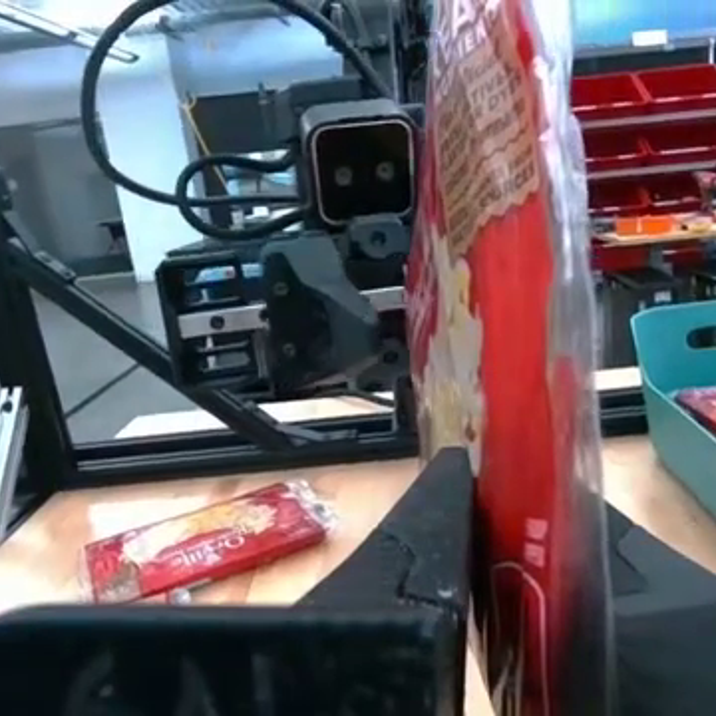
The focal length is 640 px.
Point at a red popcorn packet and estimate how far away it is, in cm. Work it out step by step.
Position in the image: (221, 539)
Opposite edges: (87, 587), (328, 510)
Apparent size = √((328 - 87)² + (587 - 510)²) = 253 px
True size ≈ 17.4 cm
Depth = focal length · true size / apparent size = 640 · 17.4 / 253 = 44.0 cm
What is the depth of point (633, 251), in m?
2.961
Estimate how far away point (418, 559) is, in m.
0.066
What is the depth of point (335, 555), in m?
0.459
